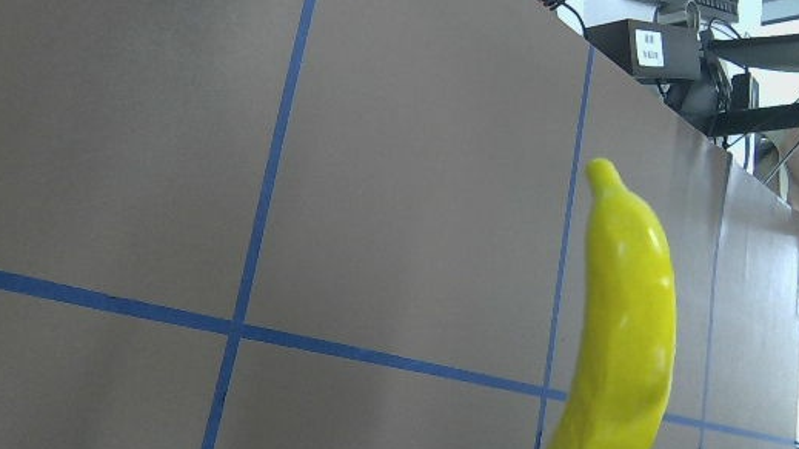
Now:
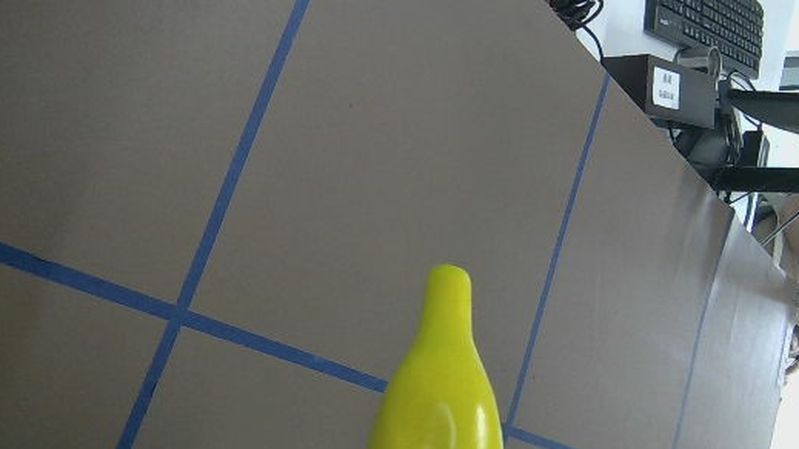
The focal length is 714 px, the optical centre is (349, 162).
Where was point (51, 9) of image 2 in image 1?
[87, 75]
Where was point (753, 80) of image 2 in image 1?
[734, 24]
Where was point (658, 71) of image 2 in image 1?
[639, 33]
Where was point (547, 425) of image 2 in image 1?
hidden
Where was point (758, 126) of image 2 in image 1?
[745, 69]
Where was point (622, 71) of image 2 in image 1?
[605, 38]
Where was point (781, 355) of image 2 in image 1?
[797, 286]
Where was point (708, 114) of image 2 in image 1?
[694, 66]
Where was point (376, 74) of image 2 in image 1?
[378, 83]
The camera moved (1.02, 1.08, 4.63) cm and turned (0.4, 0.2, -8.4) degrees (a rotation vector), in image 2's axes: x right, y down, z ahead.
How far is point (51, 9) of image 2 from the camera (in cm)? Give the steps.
Match in image 1: (87, 75)
Lens distortion: small
Corrected for the turn = (87, 75) rotated by (-0.4, -0.2, 8.4) degrees = (100, 42)
Parallax in x = 100 - 51 = 49 px
Pixels from centre = 100 - 349 = -249 px
Depth = (focal length * move right - pixels from centre * move ahead) / parallax = (714 * 1.02 - (-249) * 4.63) / 49 = (728.28 - (-1152.87)) / 49 = 1881.15 / 49 = 38.4 cm
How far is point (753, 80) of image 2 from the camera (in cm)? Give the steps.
Match in image 1: (734, 24)
Lens distortion: small
Corrected for the turn = (734, 24) rotated by (-0.4, -0.2, 8.4) degrees = (746, 87)
Parallax in x = 746 - 753 = -7 px, too small to triangulate
Estimated depth ≈ 138.8 cm
